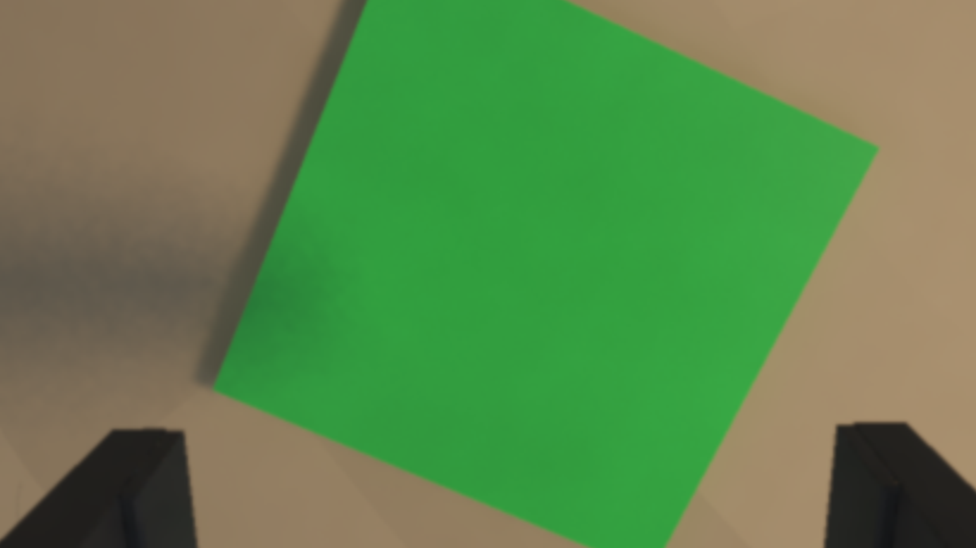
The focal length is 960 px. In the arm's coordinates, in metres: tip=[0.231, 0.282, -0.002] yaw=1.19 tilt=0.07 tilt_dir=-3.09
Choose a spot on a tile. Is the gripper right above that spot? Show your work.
Tile: pixel (536, 253)
Going straight down, the gripper lands at: (523, 322)
Offset right in the picture ≈ 0.003 m
Offset up in the picture ≈ 0.014 m
Picture right, in the arm's axes = (cos(yaw), sin(yaw)) = (cos(1.19), sin(1.19)) = (0.372, 0.928)
Picture up, in the arm's axes = (-sin(yaw), cos(yaw)) = (-0.928, 0.372)
Move = offset right × picture right + offset up × picture up = 0.003 × (0.372, 0.928) + 0.014 × (-0.928, 0.372) = (-0.012, 0.008) m
Goal = tip + move = (0.231, 0.282) + (-0.012, 0.008) = (0.219, 0.290) m
Length of the move = √((-0.012)² + 0.008²) = 0.014 m
Lined up (within 0.02 m)? 0.014 < 0.02, so yes
